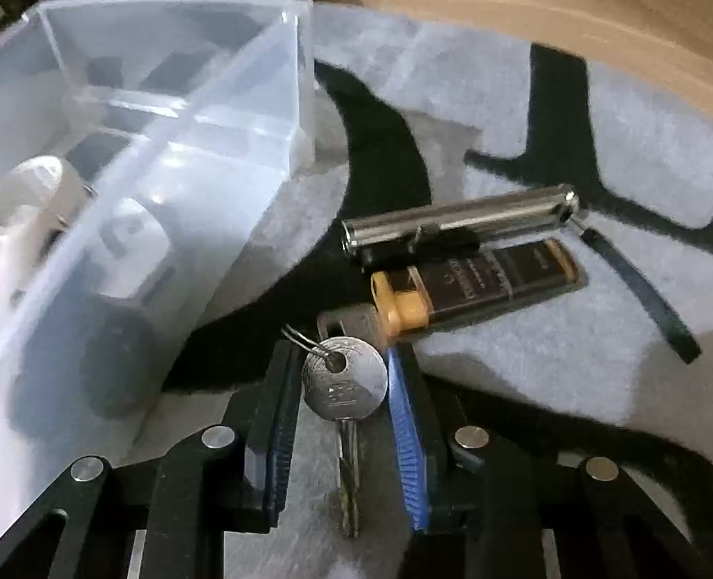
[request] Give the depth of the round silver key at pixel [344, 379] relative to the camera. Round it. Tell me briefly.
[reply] Approximately 0.12m.
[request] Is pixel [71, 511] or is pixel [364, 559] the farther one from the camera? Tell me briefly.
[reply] My answer is pixel [364, 559].
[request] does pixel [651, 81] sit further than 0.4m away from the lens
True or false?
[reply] false
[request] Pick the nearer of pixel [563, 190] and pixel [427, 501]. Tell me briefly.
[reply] I'd say pixel [427, 501].
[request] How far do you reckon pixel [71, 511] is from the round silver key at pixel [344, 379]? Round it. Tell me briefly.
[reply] About 0.08m.
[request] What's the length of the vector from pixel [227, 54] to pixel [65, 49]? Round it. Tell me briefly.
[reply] Looks like 0.11m.
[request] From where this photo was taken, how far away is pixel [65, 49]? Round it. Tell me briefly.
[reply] It's 0.17m away.
